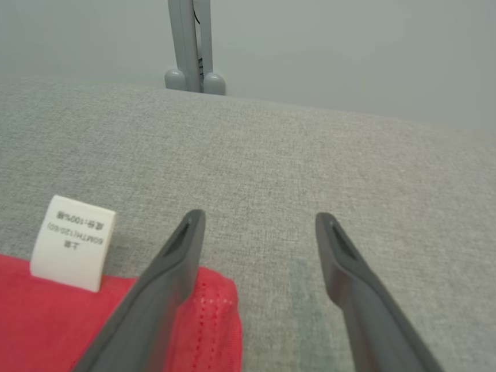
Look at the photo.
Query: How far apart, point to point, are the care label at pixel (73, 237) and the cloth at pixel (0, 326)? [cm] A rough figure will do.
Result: 4 centimeters
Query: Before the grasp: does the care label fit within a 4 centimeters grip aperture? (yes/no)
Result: Yes
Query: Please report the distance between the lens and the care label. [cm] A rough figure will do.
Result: 10 centimeters
